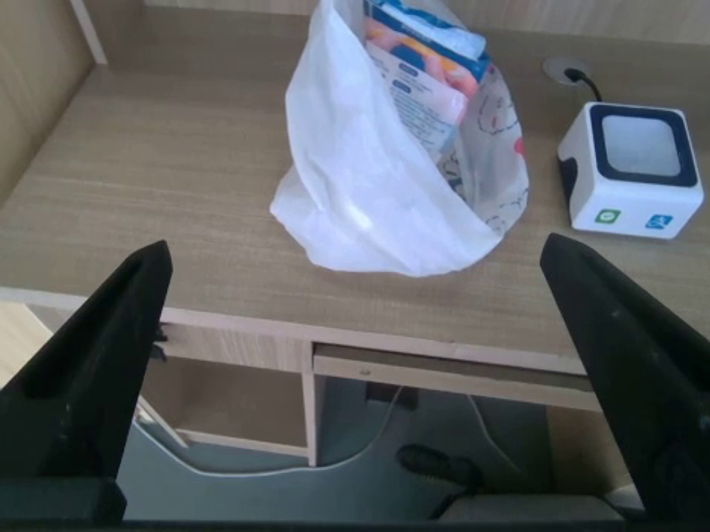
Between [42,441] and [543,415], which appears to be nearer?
[42,441]

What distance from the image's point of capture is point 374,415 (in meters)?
1.04

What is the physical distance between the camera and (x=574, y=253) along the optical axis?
12.1 cm

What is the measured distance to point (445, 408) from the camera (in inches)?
41.83

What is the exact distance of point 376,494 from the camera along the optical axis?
95.7 centimetres

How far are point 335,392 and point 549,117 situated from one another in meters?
0.71

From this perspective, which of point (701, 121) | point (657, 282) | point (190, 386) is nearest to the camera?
point (657, 282)

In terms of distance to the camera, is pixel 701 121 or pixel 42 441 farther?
pixel 701 121

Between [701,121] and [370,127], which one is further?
[701,121]

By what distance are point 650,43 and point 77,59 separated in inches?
28.10

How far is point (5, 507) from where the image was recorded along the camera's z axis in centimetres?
5.8

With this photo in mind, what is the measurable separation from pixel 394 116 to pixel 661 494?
329 mm

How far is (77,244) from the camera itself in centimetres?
41.7

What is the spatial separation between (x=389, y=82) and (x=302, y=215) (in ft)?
0.52

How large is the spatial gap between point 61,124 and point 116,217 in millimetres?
159

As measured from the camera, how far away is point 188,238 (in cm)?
43.0

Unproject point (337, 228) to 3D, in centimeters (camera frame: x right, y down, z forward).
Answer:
(-1.5, -2.9, 38.6)

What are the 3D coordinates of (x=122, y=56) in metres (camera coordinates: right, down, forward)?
(-0.288, -0.259, 0.578)

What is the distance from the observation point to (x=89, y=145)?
0.49m

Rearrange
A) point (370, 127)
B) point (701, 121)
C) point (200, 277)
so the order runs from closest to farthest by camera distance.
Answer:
point (370, 127) → point (200, 277) → point (701, 121)

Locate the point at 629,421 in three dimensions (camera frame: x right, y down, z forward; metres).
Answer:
(0.053, 0.030, 0.099)

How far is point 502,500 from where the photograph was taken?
0.93 meters

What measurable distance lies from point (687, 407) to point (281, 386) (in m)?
0.91
